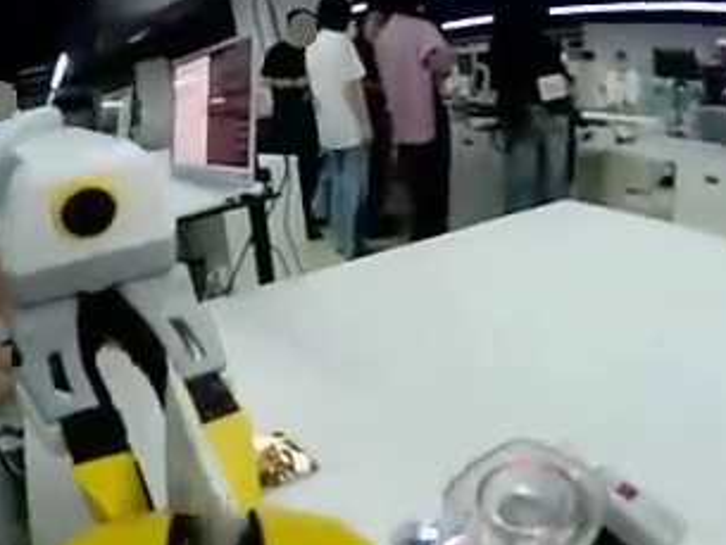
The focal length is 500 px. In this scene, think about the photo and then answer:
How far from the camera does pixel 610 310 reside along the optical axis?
0.575 m

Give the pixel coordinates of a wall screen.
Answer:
(210, 113)

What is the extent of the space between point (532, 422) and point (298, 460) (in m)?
0.194

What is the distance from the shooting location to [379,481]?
0.337 metres

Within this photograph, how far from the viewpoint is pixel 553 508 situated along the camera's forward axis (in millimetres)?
108

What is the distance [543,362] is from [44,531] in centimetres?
46.3

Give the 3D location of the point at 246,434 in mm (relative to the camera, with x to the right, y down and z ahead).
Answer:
(-39, 57, 166)

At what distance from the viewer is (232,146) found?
759 mm

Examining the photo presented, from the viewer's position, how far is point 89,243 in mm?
174

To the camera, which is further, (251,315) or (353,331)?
(251,315)

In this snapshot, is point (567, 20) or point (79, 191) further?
point (567, 20)

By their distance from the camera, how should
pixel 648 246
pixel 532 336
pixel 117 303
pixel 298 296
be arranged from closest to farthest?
pixel 117 303, pixel 532 336, pixel 298 296, pixel 648 246

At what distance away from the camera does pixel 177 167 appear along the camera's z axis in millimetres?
938

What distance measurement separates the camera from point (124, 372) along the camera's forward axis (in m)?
0.488

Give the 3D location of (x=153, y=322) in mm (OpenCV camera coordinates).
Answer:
(-85, 21, 192)

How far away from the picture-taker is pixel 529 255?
2.557ft

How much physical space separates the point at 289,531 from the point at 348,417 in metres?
0.324

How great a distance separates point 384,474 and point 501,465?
24.3 centimetres
